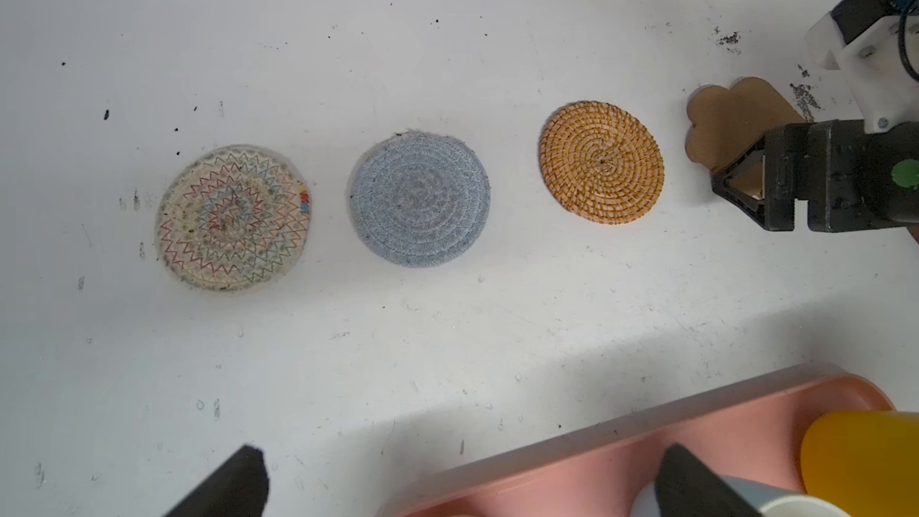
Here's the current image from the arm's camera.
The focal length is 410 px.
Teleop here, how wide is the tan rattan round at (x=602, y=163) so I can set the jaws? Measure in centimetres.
About 11.0 centimetres.
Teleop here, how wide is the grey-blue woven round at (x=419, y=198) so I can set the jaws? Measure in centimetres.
About 10.9 centimetres.
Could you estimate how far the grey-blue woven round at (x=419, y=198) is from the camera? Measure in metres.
0.312 metres.
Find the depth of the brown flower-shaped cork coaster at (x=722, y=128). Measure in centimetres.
It's about 36.4 centimetres away.
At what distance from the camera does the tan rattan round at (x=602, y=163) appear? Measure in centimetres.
It's 34.2 centimetres away.
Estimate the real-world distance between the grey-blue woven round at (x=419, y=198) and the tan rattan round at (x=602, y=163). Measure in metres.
Just about 0.156 metres.
